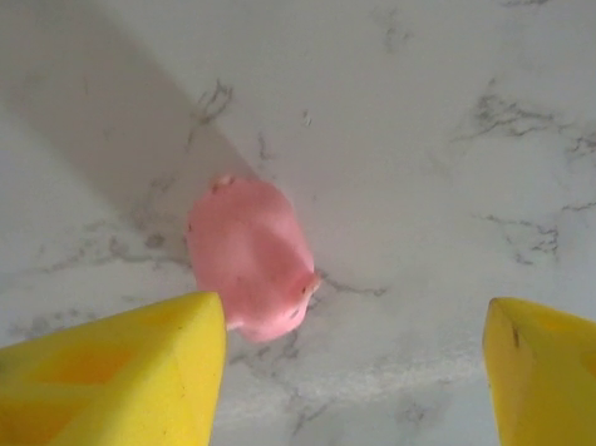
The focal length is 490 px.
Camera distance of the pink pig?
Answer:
Approximately 12.8 cm.
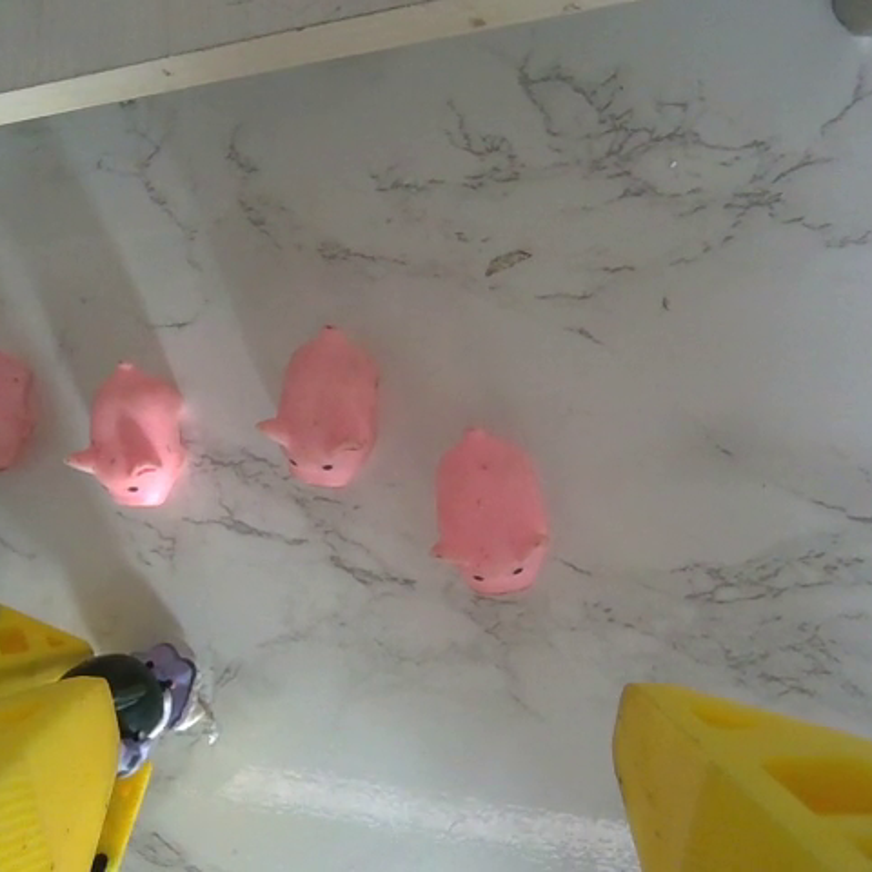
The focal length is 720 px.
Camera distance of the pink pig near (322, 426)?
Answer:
Approximately 21.4 cm.
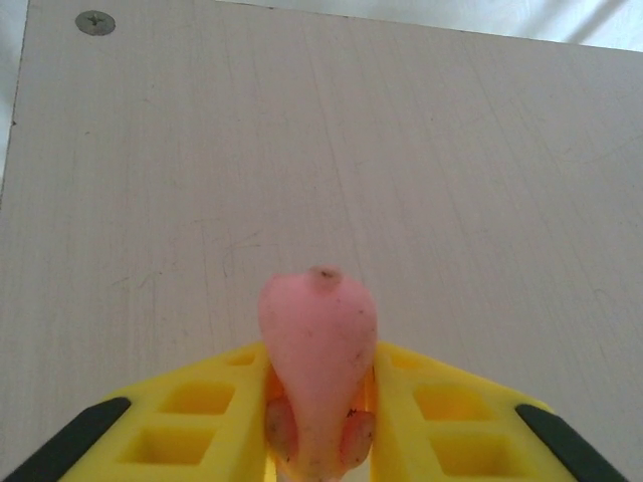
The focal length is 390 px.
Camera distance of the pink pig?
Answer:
Approximately 7.1 cm.
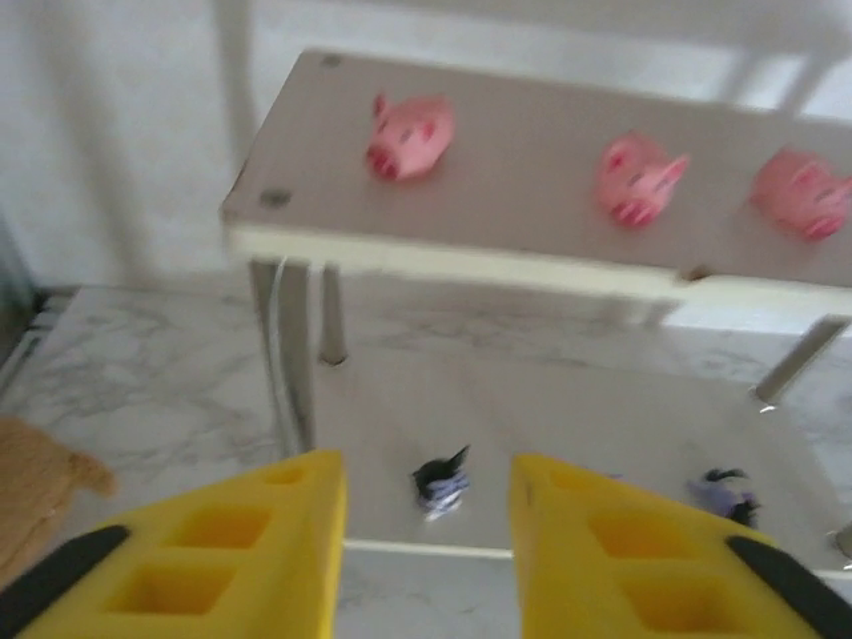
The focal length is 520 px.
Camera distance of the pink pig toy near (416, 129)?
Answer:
Approximately 21.9 cm.
